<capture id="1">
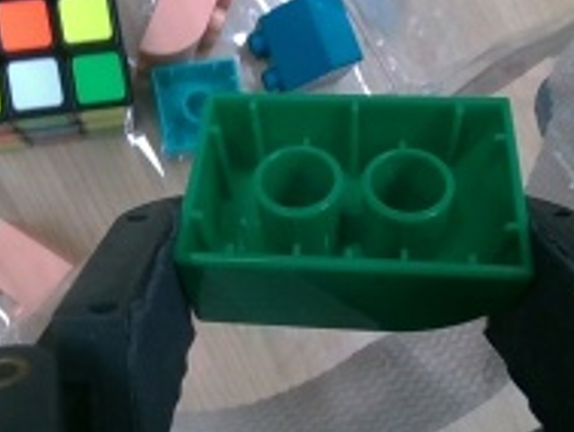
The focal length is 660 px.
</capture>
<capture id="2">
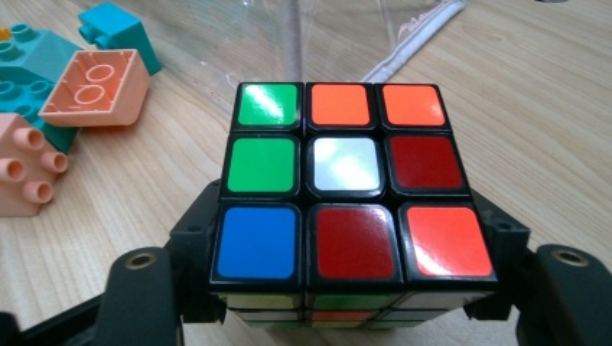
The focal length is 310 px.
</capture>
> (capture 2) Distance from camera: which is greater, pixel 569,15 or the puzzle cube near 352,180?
Pixel 569,15
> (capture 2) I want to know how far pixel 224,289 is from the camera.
2.4 in
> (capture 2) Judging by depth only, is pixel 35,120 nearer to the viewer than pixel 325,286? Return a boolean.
False
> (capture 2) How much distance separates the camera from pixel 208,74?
7.6 in
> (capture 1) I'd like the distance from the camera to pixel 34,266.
8.6 in
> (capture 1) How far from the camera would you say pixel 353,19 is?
11.2 in
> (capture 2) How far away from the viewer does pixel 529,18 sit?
9.2 in
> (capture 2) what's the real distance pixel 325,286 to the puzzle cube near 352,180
1.0 in
